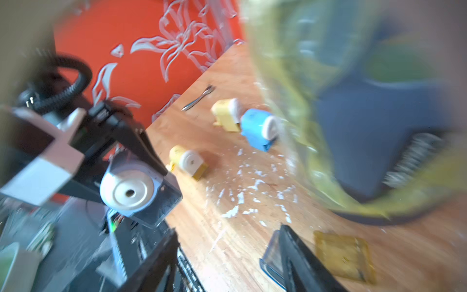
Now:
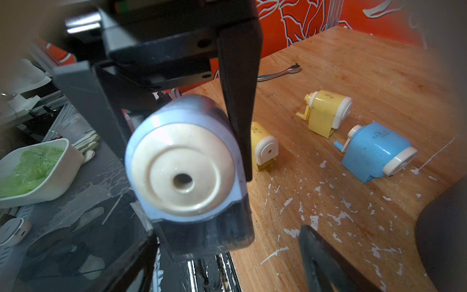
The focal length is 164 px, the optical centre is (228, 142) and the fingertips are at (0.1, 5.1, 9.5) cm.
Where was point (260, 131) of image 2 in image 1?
[180, 151]
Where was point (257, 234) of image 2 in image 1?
[204, 230]
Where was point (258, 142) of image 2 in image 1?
[179, 159]
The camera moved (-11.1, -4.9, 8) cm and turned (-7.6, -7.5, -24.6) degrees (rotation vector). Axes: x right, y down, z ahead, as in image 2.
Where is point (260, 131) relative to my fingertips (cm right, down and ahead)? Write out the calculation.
Same point in image 1: (180, 151)
Lens distortion: small
Without the rotation = (180, 151) rotated by (7.6, 7.5, 24.6) degrees = (207, 114)
Disparity in x = 207 - 260 = -53 px
Pixels from centre = 207 - 228 = -21 px
Depth = (focal length * move right - pixels from centre * move ahead) / disparity = (164 * (-11.1) - (-21) * 8) / (-53) = (-1820.4 - (-168)) / (-53) = -1652.4 / (-53) = 31.2 cm
Right of the camera: about 6.2 cm
Down from the camera: about -1.9 cm
From the fingertips = (right, down, depth) - fingertips = (6.2, -1.9, 31.2) - (0.1, 5.1, 9.5) = (6.1, -7.0, 21.7) cm
If I closed now, would that point be between the fingertips? no
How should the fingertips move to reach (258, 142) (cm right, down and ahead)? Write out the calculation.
Same point in image 1: (179, 159)
Lens distortion: small
Without the rotation = (179, 159) rotated by (7.6, 7.5, 24.6) degrees = (203, 121)
Disparity in x = 203 - 258 = -55 px
Pixels from centre = 203 - 228 = -25 px
Depth = (focal length * move right - pixels from centre * move ahead) / disparity = (164 * (-11.1) - (-25) * 8) / (-55) = (-1820.4 - (-200)) / (-55) = -1620.4 / (-55) = 29.5 cm
Right of the camera = (x - centre x) * depth / focal length = (258 - 228) * 29.5 / 164 = 5.4 cm
Down from the camera = (y - centre y) * depth / focal length = (142 - 142) * 29.5 / 164 = 0.0 cm
From the fingertips = (right, down, depth) - fingertips = (5.4, 0.0, 29.5) - (0.1, 5.1, 9.5) = (5.3, -5.1, 20.0) cm
If I closed now, would that point be between the fingertips? no
